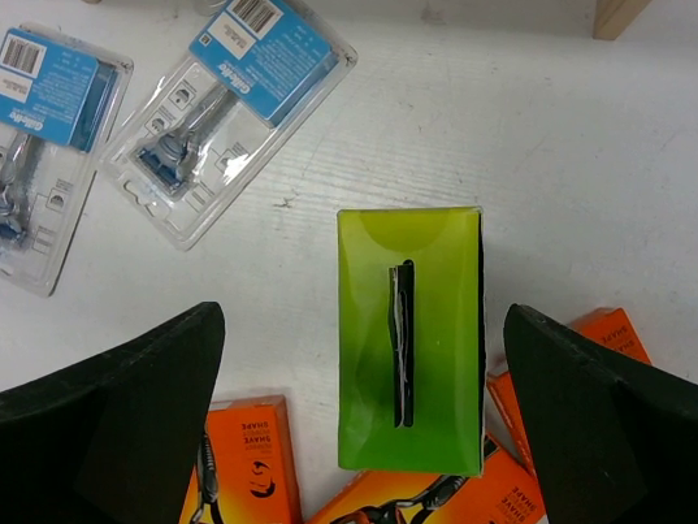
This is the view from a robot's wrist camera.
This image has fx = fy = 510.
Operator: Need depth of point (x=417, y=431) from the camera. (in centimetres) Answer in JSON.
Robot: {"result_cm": 18.4}
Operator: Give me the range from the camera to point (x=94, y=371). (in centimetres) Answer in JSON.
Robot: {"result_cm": 9.5}
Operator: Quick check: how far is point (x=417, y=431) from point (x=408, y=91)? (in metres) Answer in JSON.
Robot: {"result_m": 0.256}
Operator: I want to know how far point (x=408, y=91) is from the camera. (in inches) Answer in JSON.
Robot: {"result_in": 14.3}
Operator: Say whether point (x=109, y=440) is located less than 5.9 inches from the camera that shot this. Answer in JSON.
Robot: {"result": true}
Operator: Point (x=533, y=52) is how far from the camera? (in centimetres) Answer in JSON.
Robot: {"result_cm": 34.9}
